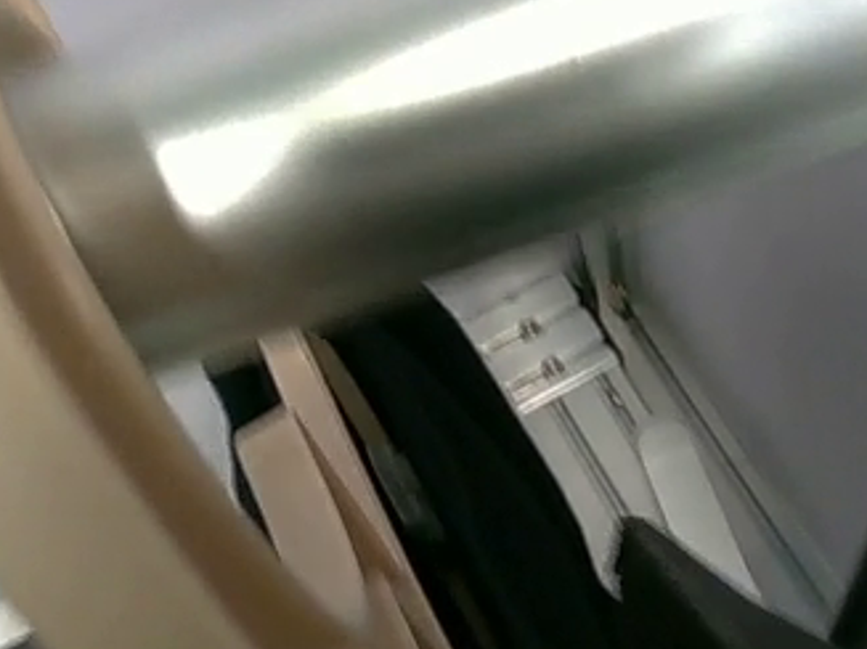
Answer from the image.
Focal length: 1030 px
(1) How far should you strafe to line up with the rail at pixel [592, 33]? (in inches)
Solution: right: 0.4
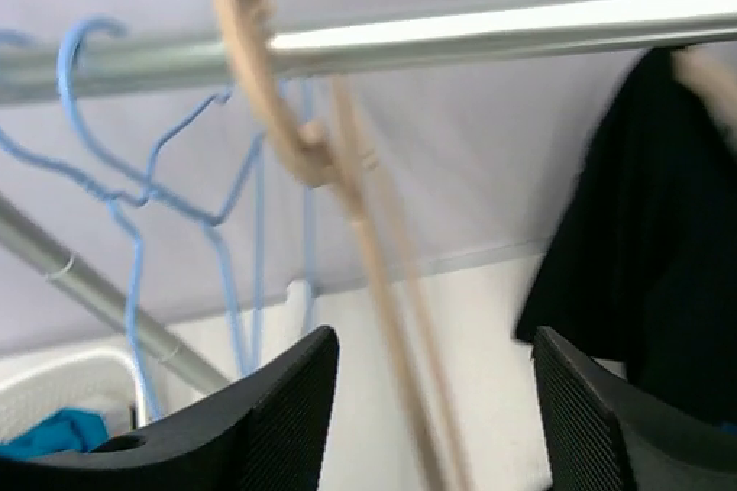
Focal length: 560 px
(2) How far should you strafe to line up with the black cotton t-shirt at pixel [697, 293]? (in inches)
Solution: right: 7.0
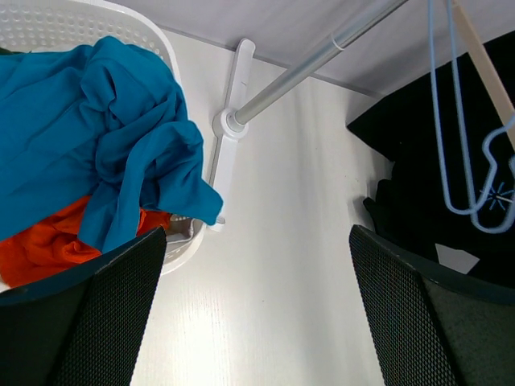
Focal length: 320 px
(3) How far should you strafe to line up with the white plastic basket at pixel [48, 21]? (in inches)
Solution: left: 10.0
